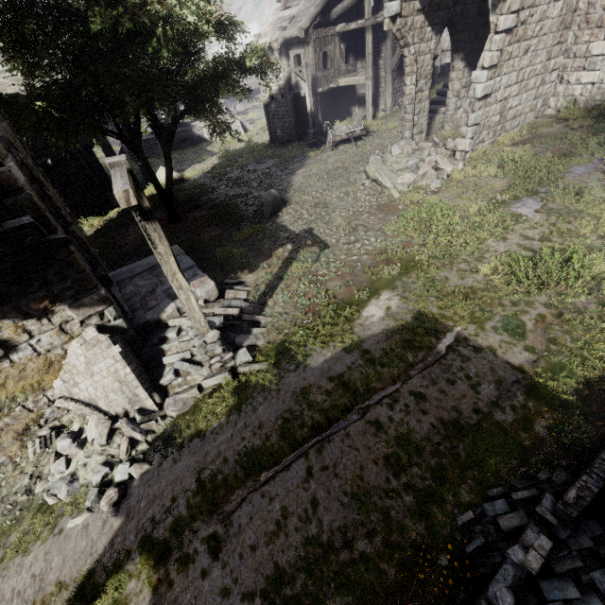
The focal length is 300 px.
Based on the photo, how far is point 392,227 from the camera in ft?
32.5

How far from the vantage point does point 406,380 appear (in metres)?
5.93

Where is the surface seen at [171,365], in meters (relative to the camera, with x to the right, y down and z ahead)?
(-3.15, 1.51, 7.28)

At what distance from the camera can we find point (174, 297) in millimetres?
8250

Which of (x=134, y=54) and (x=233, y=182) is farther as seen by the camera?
(x=233, y=182)

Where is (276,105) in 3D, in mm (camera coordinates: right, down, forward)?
(-1932, -14650, 22484)

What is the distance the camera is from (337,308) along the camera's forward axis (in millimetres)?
7812

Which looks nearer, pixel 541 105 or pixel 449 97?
pixel 541 105

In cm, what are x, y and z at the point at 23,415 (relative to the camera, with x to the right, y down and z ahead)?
(-599, 242, 648)

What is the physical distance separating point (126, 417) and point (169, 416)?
87cm

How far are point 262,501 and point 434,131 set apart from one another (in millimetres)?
17521

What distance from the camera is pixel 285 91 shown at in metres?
21.2

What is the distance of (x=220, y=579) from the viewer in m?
4.35

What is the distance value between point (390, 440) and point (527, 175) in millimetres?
10127

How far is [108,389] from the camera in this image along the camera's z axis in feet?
21.7

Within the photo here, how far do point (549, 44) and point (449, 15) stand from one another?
386cm

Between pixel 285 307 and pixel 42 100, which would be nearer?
pixel 285 307

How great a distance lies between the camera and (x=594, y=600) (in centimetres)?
335

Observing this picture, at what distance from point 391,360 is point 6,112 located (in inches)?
601

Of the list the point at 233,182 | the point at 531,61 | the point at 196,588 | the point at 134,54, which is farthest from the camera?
the point at 233,182

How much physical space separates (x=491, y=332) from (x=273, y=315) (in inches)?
202

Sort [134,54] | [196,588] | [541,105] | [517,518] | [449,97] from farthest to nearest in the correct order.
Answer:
[449,97] → [541,105] → [134,54] → [196,588] → [517,518]

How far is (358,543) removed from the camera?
14.1 ft
